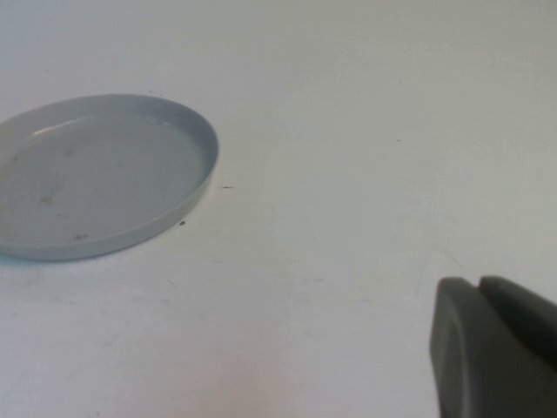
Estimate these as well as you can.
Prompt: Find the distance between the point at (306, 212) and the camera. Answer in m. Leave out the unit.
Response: 0.350

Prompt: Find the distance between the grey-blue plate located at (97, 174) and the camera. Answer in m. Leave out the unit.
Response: 0.387

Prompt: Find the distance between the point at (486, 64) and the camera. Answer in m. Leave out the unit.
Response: 0.506

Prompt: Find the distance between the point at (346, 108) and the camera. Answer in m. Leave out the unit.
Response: 0.453

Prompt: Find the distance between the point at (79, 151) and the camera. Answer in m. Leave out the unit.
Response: 0.412

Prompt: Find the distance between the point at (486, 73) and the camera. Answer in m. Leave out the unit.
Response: 0.492

